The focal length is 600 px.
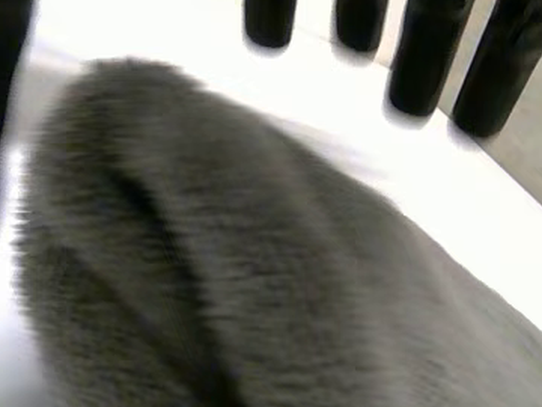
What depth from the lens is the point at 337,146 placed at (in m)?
0.507

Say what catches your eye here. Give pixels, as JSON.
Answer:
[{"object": "humped grey towel", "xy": [351, 391]}]

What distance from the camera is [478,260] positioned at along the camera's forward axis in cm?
46.8

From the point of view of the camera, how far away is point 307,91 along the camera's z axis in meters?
0.587

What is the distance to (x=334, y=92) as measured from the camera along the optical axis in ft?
2.059

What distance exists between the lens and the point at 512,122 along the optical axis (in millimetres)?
747

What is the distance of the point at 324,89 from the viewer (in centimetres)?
61.9

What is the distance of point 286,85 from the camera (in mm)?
573
